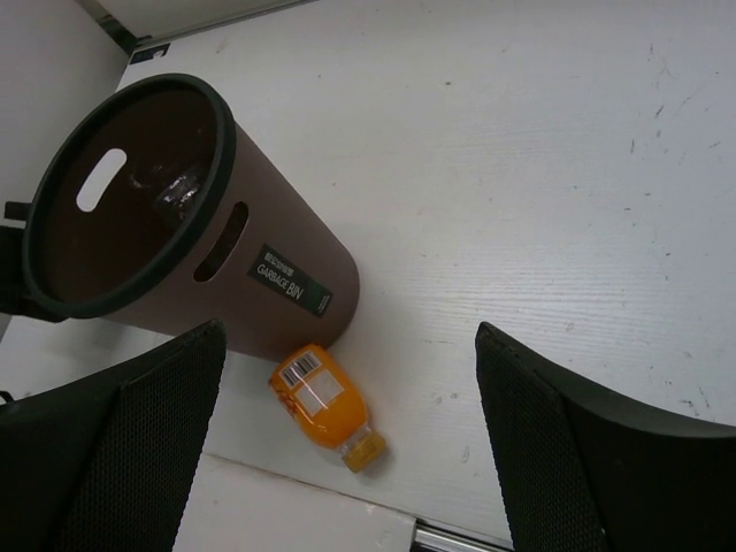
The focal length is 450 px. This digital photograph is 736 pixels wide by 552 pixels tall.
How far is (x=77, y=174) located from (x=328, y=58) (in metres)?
0.423

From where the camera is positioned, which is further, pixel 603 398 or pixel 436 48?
pixel 436 48

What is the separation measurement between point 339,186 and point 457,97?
178 mm

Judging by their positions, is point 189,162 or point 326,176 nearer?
point 189,162

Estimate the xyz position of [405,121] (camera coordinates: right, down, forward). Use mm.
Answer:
(46, -201, 560)

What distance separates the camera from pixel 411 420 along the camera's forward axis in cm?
42.2

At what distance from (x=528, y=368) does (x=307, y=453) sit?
0.394 m

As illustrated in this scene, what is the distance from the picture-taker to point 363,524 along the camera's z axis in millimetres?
402

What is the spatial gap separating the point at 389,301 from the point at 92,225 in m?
0.284

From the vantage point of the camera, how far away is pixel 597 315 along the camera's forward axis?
0.390 meters

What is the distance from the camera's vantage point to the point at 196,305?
1.023ft

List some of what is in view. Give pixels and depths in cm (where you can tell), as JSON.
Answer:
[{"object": "clear bottle", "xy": [173, 190]}, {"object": "orange bottle", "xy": [320, 397], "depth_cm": 39.8}, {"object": "bin", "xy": [276, 259], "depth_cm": 35.1}]

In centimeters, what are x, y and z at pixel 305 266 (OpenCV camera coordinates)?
(-5.4, -1.4, 38.7)

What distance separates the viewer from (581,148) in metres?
0.452

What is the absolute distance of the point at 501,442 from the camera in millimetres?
120

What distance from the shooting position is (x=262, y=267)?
34.0 cm

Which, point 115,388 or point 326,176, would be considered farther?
point 326,176

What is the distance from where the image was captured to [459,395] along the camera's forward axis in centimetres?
41.3
